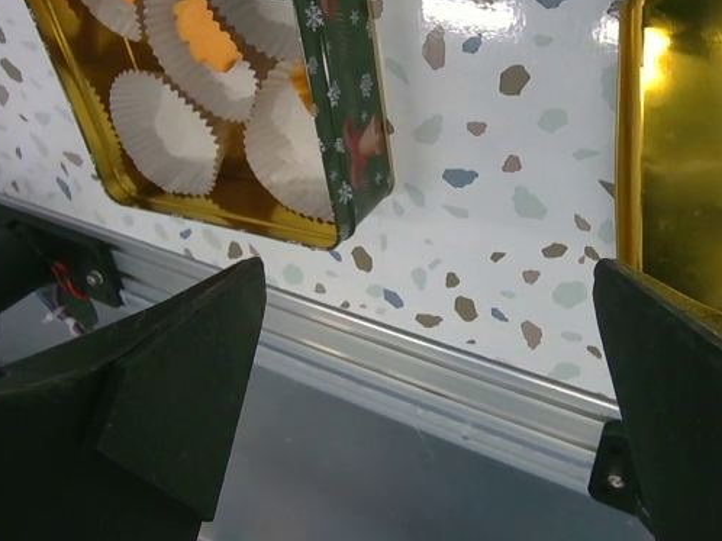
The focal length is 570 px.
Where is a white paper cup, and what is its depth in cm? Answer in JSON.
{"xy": [168, 139], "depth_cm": 33.6}
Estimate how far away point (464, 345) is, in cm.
35.4
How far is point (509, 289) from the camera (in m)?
0.32
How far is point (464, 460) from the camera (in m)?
0.41
